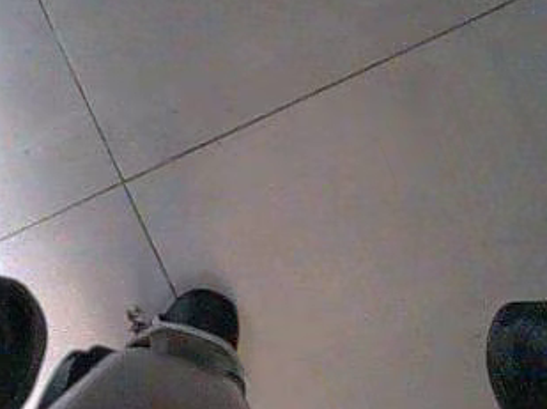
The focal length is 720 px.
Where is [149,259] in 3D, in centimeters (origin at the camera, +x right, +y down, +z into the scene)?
(-10.4, 4.6, 59.3)

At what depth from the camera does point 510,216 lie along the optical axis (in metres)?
0.612

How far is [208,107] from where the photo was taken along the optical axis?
60.1 centimetres

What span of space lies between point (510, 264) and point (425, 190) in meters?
0.093

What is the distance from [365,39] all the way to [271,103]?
0.093 metres

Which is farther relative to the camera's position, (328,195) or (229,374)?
(328,195)

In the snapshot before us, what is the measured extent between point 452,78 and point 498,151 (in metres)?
0.071

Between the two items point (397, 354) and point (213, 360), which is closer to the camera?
point (213, 360)

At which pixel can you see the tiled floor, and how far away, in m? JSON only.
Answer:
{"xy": [386, 110], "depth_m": 0.610}

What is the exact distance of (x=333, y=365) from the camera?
59.5 centimetres

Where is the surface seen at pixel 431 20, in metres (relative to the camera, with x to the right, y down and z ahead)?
(0.128, -0.150, 0.618)

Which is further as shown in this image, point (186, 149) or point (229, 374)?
point (186, 149)

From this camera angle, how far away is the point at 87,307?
1.929 ft

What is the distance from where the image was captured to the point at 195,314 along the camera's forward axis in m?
0.559

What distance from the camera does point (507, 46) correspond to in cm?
62.1

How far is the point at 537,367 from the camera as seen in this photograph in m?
0.090

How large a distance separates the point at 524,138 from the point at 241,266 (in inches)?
10.08

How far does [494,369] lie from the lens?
0.103 metres
